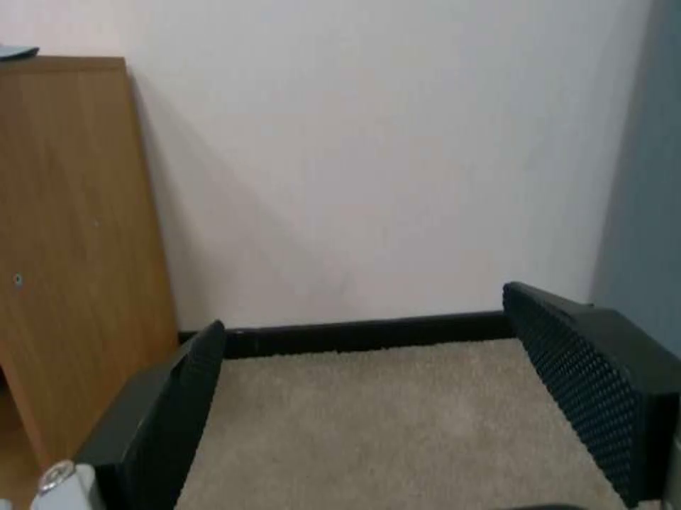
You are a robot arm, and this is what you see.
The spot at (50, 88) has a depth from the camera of 387mm.
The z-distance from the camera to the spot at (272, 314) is 688mm.
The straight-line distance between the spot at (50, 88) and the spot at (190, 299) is 354mm.
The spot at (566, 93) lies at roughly 572mm from the camera.
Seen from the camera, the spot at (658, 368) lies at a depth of 73mm.
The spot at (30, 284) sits 355mm from the camera.
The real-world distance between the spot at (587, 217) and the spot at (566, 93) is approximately 187mm.
